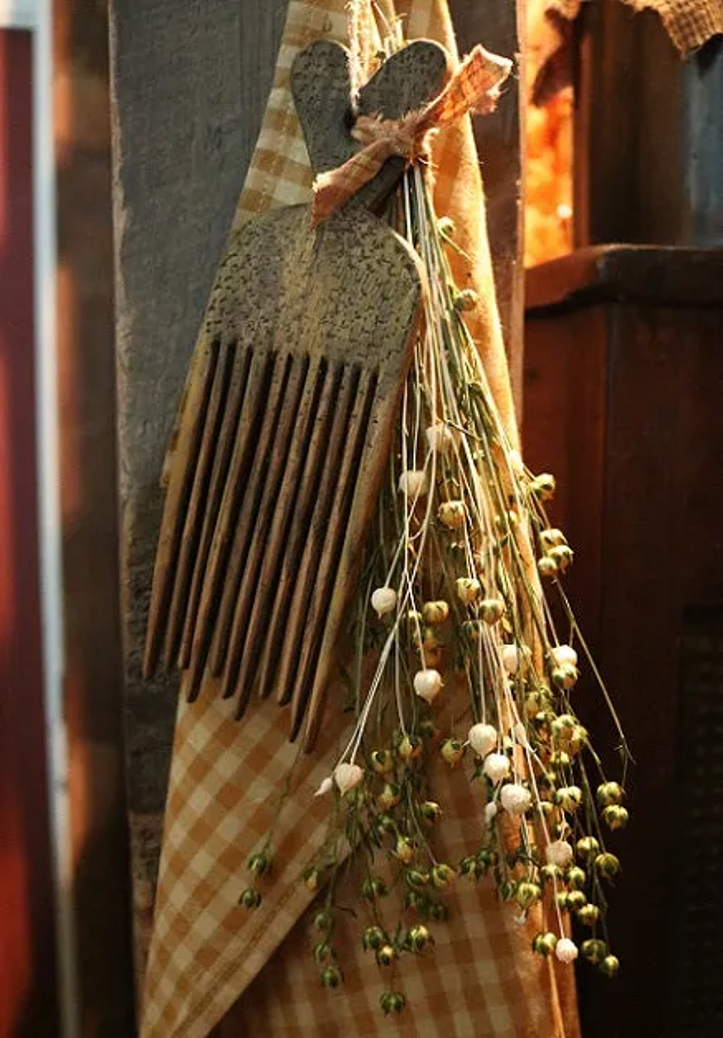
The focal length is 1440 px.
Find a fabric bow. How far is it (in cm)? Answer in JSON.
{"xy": [411, 129], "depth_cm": 50.3}
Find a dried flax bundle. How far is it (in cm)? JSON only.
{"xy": [460, 671], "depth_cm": 53.7}
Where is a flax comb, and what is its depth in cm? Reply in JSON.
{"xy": [288, 419], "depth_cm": 52.0}
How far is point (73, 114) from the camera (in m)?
0.664
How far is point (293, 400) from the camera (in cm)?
52.0
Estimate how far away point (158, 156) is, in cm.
62.8
